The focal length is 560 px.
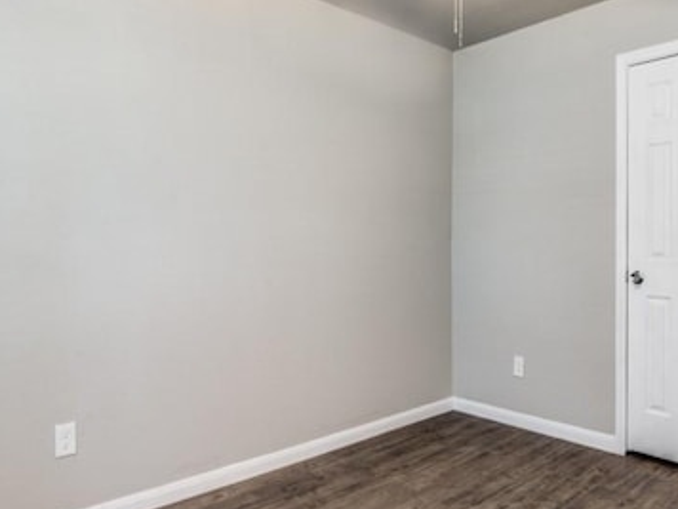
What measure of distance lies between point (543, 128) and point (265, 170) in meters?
1.75

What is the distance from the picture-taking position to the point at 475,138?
3.82 meters

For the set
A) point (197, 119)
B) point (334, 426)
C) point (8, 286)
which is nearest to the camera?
point (8, 286)

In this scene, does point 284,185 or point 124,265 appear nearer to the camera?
point 124,265

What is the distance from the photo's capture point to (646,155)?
2897mm

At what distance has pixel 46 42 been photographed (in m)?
2.40

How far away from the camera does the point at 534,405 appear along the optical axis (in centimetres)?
349

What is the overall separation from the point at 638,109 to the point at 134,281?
2.73 m

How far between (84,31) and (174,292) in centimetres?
118

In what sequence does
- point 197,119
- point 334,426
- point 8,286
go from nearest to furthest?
point 8,286, point 197,119, point 334,426

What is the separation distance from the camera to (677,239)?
2.79 m

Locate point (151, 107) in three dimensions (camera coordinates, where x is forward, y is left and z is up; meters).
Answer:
(2.66, 0.84, 0.67)

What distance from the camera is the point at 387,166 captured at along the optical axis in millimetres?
3577

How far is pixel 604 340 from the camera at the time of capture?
3.12 metres

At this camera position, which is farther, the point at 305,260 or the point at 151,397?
the point at 305,260

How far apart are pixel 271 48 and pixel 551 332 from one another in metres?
2.34

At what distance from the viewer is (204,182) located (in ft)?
9.27

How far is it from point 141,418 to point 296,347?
0.85 m

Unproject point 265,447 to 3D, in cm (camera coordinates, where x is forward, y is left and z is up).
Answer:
(306, 37, -101)

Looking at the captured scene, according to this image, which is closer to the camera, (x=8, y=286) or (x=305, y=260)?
(x=8, y=286)

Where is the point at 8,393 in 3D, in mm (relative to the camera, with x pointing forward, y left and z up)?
(2357, 1254, -532)

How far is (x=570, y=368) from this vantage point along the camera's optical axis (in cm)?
330

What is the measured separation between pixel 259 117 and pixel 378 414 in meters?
1.93
